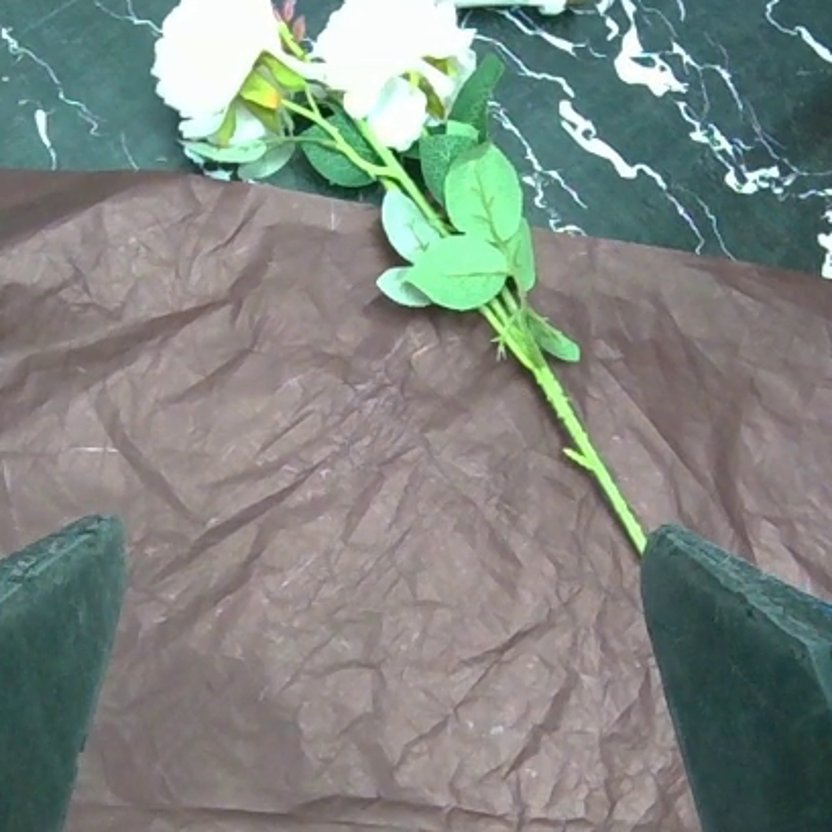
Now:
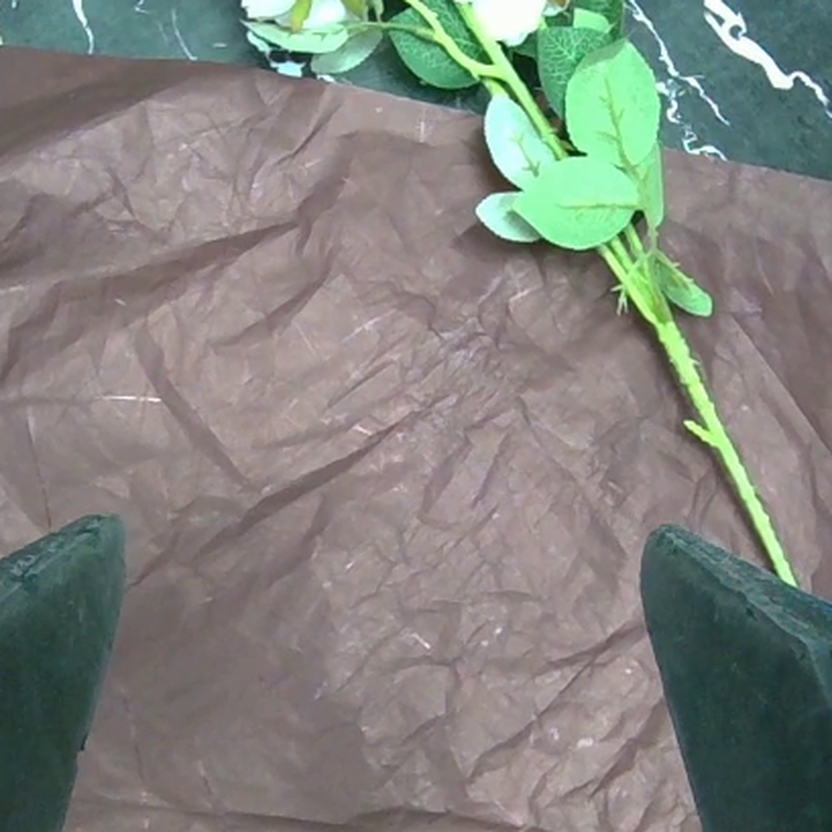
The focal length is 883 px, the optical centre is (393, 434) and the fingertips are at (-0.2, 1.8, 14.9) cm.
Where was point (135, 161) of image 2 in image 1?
[92, 253]
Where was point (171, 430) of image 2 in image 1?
[127, 475]
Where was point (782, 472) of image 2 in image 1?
[650, 490]
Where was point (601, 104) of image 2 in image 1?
[473, 194]
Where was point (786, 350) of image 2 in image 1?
[646, 388]
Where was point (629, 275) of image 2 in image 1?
[506, 329]
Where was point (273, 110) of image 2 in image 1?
[207, 208]
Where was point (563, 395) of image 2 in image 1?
[460, 432]
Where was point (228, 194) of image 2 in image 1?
[171, 277]
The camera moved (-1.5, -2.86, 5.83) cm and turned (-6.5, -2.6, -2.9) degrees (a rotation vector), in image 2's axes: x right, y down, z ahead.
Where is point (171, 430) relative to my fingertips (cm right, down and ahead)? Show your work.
Match in image 1: (127, 475)
Lens distortion: small
Without the rotation = (127, 475) rotated by (6.5, 2.6, 2.9) degrees = (170, 362)
Disparity in y = 362 - 430 = -68 px
Pixels from centre = 362 - 434 = -72 px
Depth = (focal length × move down - pixels from centre × move ahead) / disparity = (883 × (-2.86) - (-72) × 5.83) / (-68) = (-2525.38 - (-419.76)) / (-68) = -2105.62 / (-68) = 31.0 cm
Right of the camera = (x - centre x) × depth / focal length = (171 - 393) × 31.0 / 883 = -7.8 cm
Down from the camera = (y - centre y) × depth / focal length = (430 - 434) × 31.0 / 883 = -0.1 cm
Offset = (right, down, depth) - fingertips = (-7.8, -0.1, 31.0) - (-0.2, 1.8, 14.9) = (-7.6, -1.9, 16.1) cm
Is that point where the fingertips would close? no
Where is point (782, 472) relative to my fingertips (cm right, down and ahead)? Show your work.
Match in image 1: (650, 490)
Lens distortion: small
Without the rotation = (650, 490) rotated by (6.5, 2.6, 2.9) degrees = (693, 404)
Disparity in x = 693 - 782 = -89 px
Pixels from centre = 693 - 393 = 300 px
Depth = (focal length × move right - pixels from centre × move ahead) / disparity = (883 × (-1.5) - 300 × 5.83) / (-89) = (-1324.5 - 1749) / (-89) = -3073.5 / (-89) = 34.5 cm
Right of the camera = (x - centre x) × depth / focal length = (782 - 393) × 34.5 / 883 = 15.2 cm
Down from the camera = (y - centre y) × depth / focal length = (472 - 434) × 34.5 / 883 = 1.5 cm
Offset = (right, down, depth) - fingertips = (15.2, 1.5, 34.5) - (-0.2, 1.8, 14.9) = (15.4, -0.3, 19.6) cm
Is that point where the fingertips would close? no
